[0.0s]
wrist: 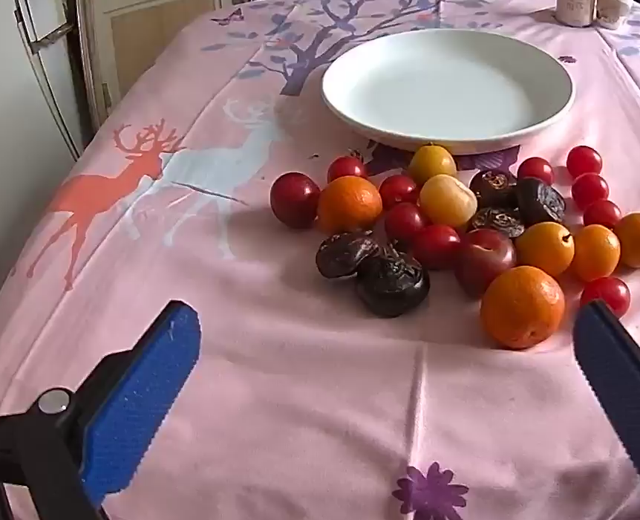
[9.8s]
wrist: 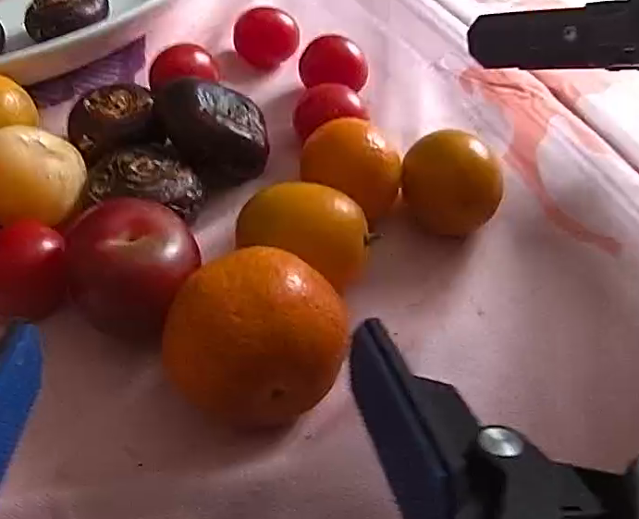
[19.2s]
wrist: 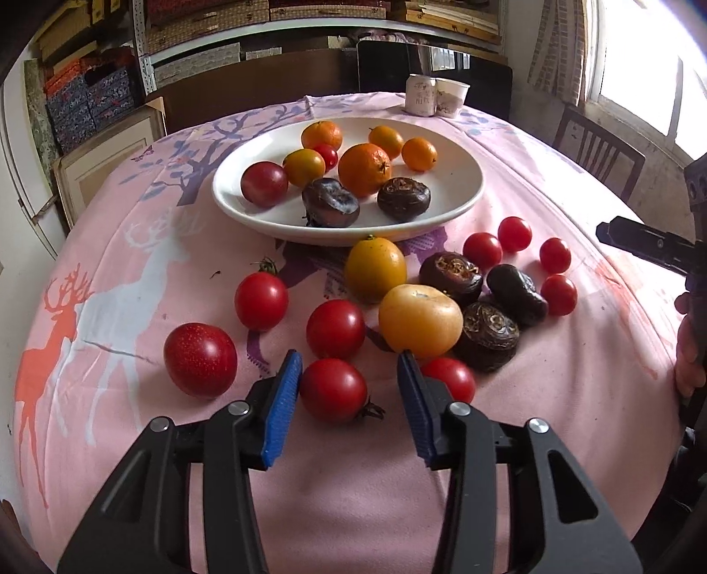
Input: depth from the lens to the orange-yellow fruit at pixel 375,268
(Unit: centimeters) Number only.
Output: 14.4
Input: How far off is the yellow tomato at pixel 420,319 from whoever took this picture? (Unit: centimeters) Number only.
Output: 12.0
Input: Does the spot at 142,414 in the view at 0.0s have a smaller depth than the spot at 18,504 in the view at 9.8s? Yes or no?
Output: Yes.
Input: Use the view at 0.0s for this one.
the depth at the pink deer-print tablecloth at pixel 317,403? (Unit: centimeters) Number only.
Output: 24.0
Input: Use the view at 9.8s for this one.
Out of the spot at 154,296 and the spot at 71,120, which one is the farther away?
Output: spot at 71,120
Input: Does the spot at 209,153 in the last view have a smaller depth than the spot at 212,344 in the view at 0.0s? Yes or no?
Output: No.
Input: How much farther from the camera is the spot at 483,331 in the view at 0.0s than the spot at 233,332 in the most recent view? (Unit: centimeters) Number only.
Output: 10.4
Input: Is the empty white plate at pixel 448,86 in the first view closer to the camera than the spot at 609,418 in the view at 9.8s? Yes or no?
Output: No.
